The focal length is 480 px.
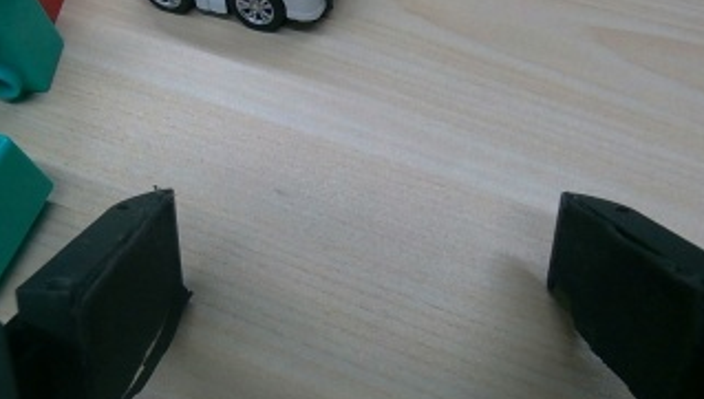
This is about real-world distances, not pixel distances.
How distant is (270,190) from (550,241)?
6.5cm

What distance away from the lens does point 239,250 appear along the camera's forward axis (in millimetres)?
106

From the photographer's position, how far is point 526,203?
116mm

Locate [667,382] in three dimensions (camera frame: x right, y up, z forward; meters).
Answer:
(0.041, -0.024, 0.066)

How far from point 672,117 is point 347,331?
0.103 meters

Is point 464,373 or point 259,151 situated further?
point 259,151

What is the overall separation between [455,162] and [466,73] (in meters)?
0.030

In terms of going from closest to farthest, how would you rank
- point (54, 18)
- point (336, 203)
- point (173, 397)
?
1. point (173, 397)
2. point (336, 203)
3. point (54, 18)

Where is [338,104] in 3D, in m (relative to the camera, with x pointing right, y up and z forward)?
(-0.004, 0.025, 0.126)

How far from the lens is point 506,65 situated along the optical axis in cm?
13.6

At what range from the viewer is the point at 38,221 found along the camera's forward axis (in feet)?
0.348

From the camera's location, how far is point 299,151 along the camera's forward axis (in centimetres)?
11.9

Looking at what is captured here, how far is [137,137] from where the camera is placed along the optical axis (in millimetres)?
118

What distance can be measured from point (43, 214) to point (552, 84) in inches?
5.27

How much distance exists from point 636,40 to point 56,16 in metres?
0.172

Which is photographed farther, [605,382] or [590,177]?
[590,177]

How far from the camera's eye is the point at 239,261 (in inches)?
4.12

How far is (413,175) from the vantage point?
0.118 meters

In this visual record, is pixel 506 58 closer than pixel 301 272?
No

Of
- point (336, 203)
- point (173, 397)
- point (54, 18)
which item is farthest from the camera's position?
point (54, 18)

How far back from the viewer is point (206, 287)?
0.102 m

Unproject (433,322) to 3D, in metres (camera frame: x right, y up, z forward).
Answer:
(0.017, -0.026, 0.101)
